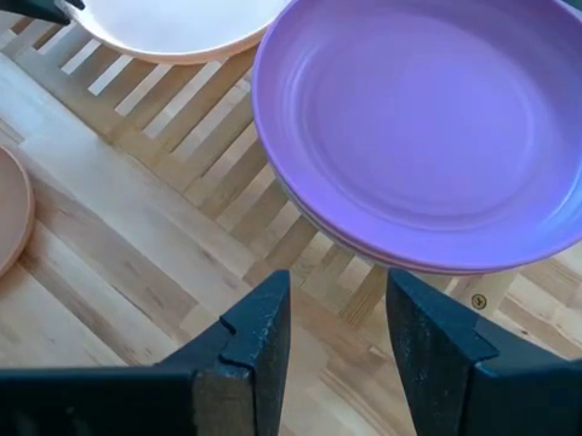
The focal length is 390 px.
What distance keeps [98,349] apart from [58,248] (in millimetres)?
115

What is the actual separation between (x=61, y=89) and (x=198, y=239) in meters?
0.191

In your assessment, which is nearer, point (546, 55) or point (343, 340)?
point (546, 55)

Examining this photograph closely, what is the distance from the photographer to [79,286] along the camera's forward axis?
407 mm

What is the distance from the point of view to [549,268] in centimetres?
39.4

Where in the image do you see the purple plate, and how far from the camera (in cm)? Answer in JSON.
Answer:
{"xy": [441, 121], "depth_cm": 22.0}

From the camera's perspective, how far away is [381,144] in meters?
0.214

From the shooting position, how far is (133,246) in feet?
1.365

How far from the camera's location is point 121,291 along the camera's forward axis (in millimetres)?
404

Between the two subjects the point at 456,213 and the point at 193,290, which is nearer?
the point at 456,213

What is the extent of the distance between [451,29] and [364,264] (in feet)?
0.508

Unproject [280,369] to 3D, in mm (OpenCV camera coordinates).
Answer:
(-2, 33, 85)

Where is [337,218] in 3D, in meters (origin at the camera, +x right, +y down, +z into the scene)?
(0.022, 0.000, 0.184)

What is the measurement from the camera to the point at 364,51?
231 mm

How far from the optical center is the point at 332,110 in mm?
218

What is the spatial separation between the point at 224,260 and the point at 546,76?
312mm

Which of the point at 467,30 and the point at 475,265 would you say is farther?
the point at 467,30

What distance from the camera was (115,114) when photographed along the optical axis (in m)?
0.266
